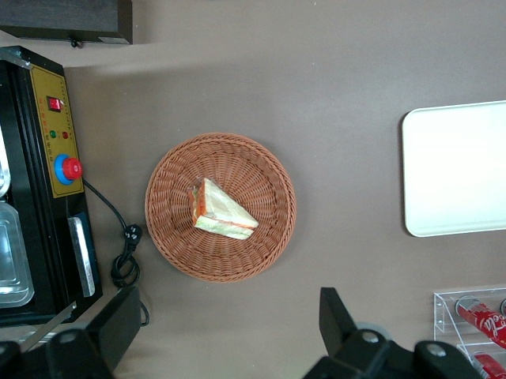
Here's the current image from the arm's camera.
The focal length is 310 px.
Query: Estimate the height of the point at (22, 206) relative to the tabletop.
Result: It's 5.6 in up.
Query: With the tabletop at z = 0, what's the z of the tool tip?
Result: The tips are 18.9 in up.
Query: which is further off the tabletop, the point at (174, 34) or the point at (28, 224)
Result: The point at (28, 224) is higher.
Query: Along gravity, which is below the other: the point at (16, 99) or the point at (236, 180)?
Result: The point at (236, 180) is lower.
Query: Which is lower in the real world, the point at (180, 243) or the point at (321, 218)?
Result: It's the point at (321, 218).
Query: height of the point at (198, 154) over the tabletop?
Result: Its height is 1.0 in.
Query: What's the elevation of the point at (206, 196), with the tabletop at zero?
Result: It's 3.7 in up.
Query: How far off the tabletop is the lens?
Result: It's 25.1 in up.
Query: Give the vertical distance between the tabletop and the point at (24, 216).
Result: Its height is 5.6 in.
